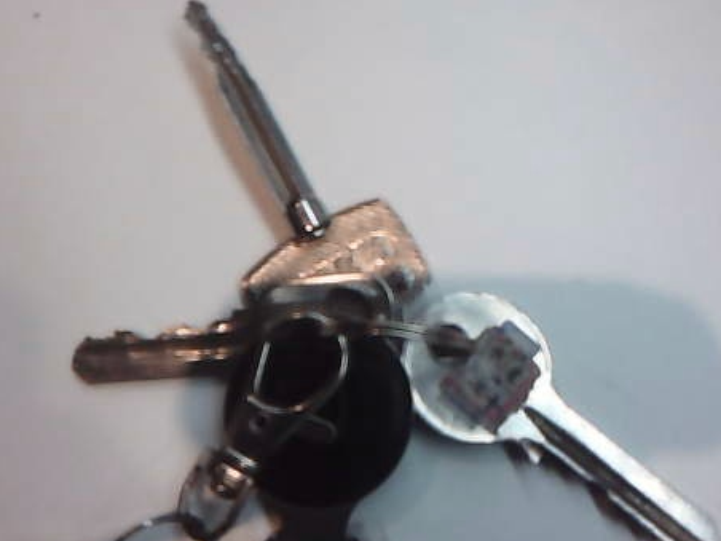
i need the depth for the spot at (238,289)
The image puts the spot at (238,289) at a depth of 112 mm.
Is the spot at (327,130) in excess of 50 mm from the lens?
yes
Estimate the camera's range to the spot at (267,425).
The camera sees the spot at (267,425) at a depth of 97 mm.
Estimate the camera's range to the spot at (629,51).
The spot at (629,51) appears at a camera distance of 118 mm.
If you measured straight from the spot at (327,130) to the spot at (267,425) with a ruler, what would you get?
A straight line from the spot at (327,130) to the spot at (267,425) would be 48 mm long.
Estimate the distance that separates the spot at (238,289) and the spot at (394,248).
The real-world distance between the spot at (238,289) and the spot at (394,248) is approximately 25 mm.
